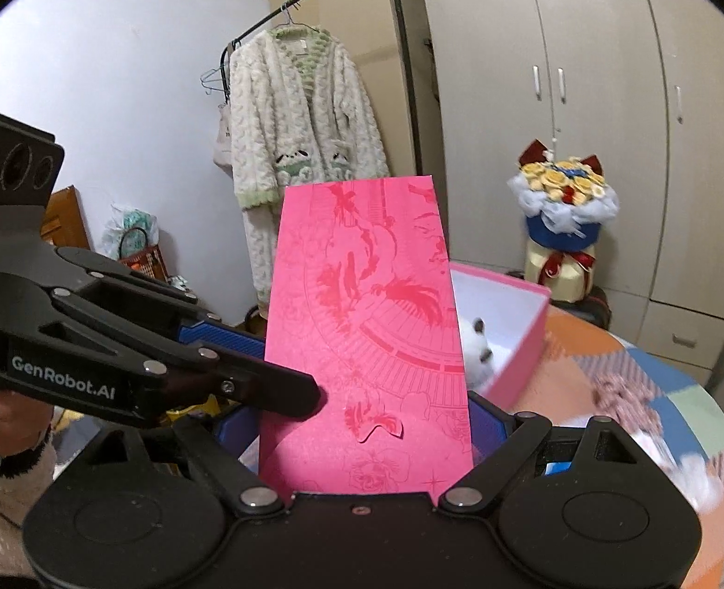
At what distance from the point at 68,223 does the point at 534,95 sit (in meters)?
1.69

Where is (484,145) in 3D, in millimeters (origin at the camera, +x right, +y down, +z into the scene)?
(368, -455, 938)

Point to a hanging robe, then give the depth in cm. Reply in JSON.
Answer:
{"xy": [303, 120], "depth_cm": 99.7}

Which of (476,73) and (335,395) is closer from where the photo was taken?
(335,395)

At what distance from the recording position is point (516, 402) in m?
0.37

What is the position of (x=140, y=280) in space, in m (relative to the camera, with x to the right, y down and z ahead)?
(-0.110, -0.009, 0.148)

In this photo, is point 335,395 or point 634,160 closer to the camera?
point 335,395

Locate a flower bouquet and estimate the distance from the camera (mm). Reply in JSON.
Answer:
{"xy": [563, 199], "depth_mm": 646}

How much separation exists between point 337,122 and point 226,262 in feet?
2.89

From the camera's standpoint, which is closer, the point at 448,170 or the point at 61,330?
the point at 61,330

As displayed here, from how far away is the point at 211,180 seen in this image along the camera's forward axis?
1.44 meters

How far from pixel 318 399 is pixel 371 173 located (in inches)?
45.21

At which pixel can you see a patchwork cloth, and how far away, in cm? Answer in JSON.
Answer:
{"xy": [638, 368], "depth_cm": 38.2}

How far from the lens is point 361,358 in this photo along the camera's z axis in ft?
0.43

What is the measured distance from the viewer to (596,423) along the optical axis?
0.08 metres

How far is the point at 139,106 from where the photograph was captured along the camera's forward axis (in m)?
1.08

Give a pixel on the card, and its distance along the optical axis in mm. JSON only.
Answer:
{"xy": [363, 321], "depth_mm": 140}

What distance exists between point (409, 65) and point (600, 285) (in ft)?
2.74

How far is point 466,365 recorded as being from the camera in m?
0.37

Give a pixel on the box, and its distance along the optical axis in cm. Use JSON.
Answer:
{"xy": [527, 339], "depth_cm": 31.8}

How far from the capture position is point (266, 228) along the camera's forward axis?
1089 millimetres

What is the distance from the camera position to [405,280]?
148 millimetres
